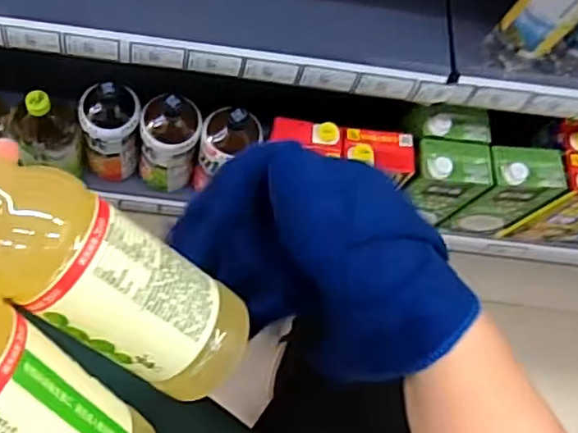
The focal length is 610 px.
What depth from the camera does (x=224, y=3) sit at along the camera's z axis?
1074 millimetres

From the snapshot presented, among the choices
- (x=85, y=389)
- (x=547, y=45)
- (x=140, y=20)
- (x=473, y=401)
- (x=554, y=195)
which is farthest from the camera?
(x=140, y=20)

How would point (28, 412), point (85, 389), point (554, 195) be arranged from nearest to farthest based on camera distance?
1. point (28, 412)
2. point (85, 389)
3. point (554, 195)

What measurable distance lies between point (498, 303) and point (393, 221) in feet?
5.560

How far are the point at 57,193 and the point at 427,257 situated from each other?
0.625ft

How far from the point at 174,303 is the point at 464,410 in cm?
14.9

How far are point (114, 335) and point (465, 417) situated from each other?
0.173 m

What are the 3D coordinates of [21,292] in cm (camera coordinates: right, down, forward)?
(-11.9, 3.4, 25.4)

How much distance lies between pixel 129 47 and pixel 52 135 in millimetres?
227

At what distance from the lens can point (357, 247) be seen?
1.062 ft

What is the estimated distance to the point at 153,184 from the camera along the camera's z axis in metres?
0.929

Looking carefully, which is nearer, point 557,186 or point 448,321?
point 448,321

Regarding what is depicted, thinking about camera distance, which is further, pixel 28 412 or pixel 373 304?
pixel 373 304

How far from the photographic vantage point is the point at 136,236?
27.8cm

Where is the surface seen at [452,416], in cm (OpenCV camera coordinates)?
(7.6, 9.7, 32.6)

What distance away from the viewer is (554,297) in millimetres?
1825

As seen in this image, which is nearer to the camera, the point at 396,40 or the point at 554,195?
the point at 554,195

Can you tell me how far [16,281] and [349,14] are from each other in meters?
0.929

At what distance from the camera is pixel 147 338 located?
0.282 m

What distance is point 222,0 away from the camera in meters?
1.070

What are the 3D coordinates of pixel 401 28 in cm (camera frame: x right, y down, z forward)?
(17.7, -31.5, 105.8)

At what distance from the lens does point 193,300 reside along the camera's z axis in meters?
0.293

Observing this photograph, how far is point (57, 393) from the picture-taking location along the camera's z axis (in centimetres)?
25.0
